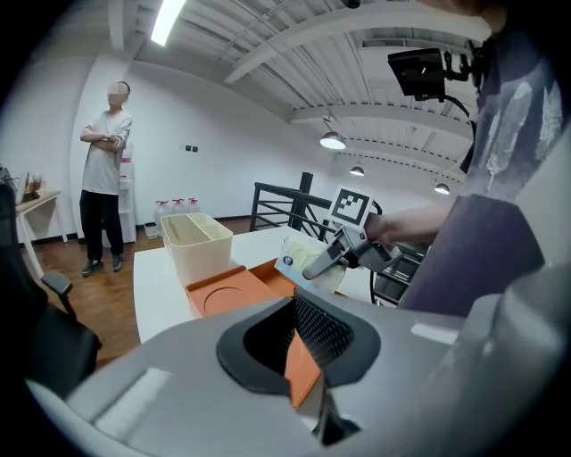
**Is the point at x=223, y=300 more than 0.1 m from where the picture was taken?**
Yep

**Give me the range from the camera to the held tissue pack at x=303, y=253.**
Roughly 0.247 m

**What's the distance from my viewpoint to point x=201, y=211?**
Roughly 2.122 m

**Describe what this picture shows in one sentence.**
A wide-angle view of a white-walled room shows someone using a hand-held gripper with a square black-and-white marker over a white table with a bin and orange box-like pieces, while another person stands with crossed arms in the background.

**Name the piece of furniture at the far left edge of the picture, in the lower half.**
It is a black office chair with an armrest.

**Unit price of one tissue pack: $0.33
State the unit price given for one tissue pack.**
The unit price given is $0.33.

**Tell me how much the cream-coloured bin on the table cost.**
The photo can't show what the bin cost, so I can't tell.

